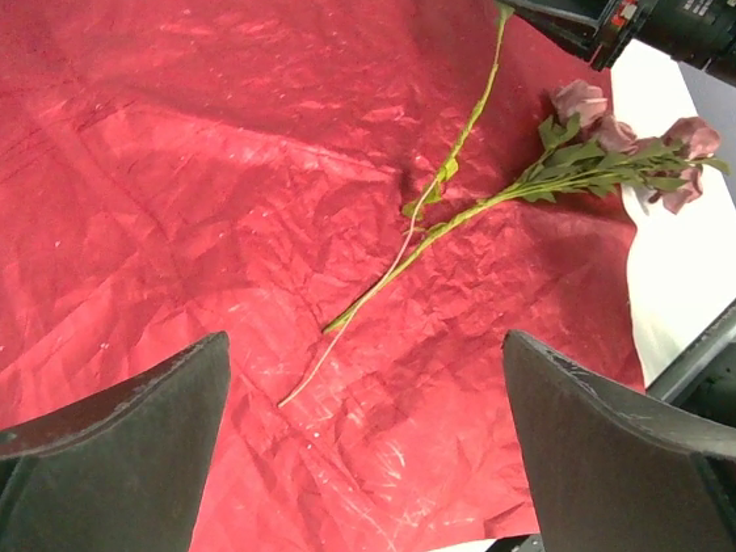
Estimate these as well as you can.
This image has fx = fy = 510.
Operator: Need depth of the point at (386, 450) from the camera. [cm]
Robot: 34.6 centimetres
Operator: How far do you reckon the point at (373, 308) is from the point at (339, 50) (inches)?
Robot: 7.7 inches
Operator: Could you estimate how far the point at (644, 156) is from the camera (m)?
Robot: 0.489 metres
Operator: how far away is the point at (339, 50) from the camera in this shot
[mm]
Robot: 387 millimetres
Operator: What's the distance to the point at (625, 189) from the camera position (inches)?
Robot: 21.1 inches
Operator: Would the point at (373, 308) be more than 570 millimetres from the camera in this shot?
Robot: no
